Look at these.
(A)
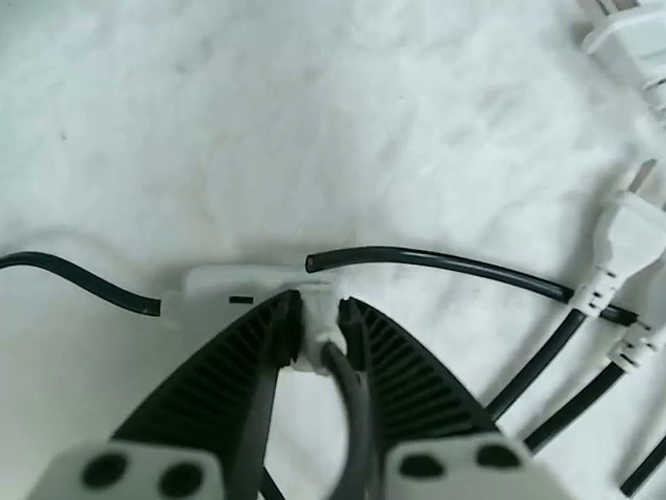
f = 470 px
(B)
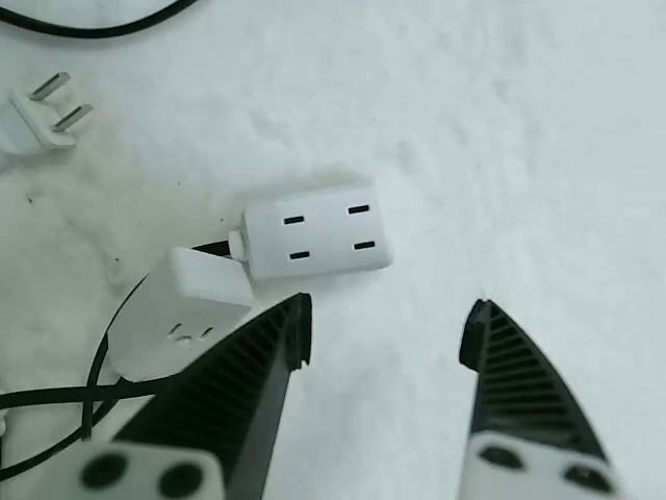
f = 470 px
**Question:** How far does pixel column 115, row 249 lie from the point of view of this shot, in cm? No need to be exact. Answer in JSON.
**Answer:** {"answer_cm": 18}

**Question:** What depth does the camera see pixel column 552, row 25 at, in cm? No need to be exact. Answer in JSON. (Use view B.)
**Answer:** {"answer_cm": 16}

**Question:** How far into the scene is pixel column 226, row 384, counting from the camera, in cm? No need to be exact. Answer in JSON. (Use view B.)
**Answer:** {"answer_cm": 10}

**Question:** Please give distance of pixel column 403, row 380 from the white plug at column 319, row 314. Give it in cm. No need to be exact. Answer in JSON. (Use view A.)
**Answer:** {"answer_cm": 4}

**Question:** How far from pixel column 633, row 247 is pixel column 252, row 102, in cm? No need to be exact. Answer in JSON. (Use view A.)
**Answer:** {"answer_cm": 13}

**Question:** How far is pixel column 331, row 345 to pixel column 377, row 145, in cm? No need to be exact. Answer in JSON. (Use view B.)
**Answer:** {"answer_cm": 8}

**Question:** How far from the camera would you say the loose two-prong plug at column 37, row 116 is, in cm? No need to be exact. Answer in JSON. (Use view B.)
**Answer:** {"answer_cm": 16}

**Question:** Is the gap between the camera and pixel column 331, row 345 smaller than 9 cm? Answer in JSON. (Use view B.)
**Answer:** {"answer": false}

